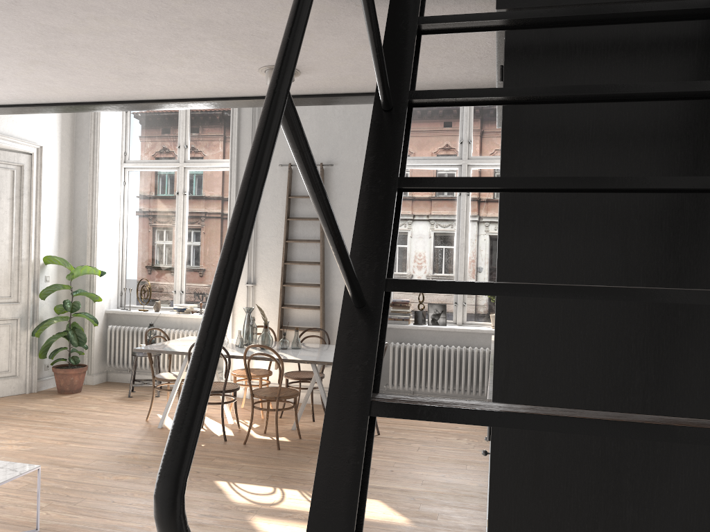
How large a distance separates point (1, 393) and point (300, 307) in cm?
354

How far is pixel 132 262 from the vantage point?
8.26 metres

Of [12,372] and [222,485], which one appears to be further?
[12,372]

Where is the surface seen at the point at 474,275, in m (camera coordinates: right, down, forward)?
(1.41, 0.05, 7.24)

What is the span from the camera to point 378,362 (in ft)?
3.90

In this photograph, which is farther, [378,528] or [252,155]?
[378,528]

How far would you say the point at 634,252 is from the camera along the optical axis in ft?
5.09

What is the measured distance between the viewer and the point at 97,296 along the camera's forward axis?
299 inches

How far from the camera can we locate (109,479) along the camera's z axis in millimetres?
4520

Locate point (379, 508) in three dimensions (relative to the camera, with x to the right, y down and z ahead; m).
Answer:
(0.17, 1.60, 4.14)

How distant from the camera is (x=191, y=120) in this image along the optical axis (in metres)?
8.06

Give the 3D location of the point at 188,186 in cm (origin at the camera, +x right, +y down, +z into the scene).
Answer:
(-218, -111, 808)

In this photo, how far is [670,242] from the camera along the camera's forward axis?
5.03 feet

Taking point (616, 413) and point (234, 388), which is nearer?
point (616, 413)

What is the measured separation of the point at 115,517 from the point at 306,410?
3116 mm

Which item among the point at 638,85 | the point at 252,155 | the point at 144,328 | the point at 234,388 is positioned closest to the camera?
the point at 252,155

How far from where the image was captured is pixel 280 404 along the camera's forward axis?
278 inches

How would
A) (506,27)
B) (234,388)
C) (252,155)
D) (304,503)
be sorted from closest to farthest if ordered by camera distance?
(252,155) → (506,27) → (304,503) → (234,388)

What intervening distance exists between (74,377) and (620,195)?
279 inches

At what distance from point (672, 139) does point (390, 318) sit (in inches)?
226

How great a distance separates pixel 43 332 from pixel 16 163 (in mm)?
2012

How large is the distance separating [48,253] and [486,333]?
5.33m

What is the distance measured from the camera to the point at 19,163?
7070mm
